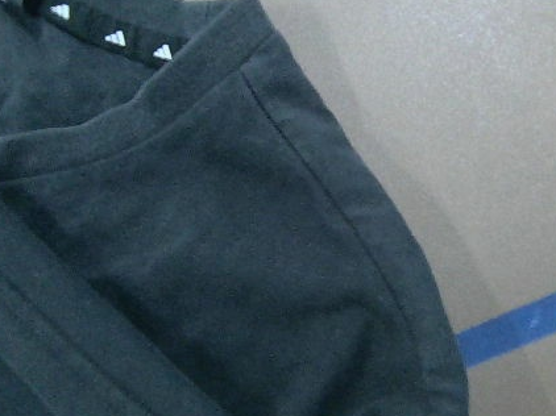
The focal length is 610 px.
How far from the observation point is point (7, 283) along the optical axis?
0.599 ft

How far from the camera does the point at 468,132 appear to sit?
0.177 metres

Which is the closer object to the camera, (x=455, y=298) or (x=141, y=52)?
(x=455, y=298)

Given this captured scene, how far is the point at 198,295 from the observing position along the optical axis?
17.9 cm

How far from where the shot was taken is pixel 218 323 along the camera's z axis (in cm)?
17.8

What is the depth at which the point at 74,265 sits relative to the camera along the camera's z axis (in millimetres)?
193

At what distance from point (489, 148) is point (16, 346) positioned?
14.9 cm

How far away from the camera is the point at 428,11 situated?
7.40 inches

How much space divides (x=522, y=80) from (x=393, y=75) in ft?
0.125

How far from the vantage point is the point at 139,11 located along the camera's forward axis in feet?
0.681

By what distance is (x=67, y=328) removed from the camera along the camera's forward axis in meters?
0.179

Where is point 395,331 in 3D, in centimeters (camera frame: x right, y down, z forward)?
(3.3, 3.4, 16.6)

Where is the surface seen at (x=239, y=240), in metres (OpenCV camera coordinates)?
(-0.011, 0.009, 0.180)

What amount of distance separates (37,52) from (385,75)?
118 millimetres

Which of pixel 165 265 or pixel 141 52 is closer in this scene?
pixel 165 265

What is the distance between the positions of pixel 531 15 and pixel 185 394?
151mm

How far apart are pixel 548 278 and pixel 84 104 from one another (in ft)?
0.503

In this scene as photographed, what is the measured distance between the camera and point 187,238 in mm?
183

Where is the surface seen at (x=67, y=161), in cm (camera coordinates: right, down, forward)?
(-6.6, -1.5, 19.8)

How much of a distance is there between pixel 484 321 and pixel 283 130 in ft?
0.260

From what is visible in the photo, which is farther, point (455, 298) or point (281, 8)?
point (281, 8)
